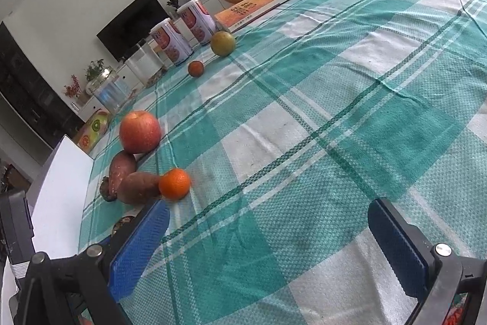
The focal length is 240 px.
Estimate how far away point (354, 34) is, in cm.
28.1
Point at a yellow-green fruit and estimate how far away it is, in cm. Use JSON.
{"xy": [222, 42], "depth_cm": 41.0}
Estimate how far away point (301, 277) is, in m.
0.128
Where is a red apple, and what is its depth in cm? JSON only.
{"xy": [139, 131], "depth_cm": 29.7}
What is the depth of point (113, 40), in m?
2.292
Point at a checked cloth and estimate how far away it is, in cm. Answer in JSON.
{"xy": [422, 91], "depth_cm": 17.2}
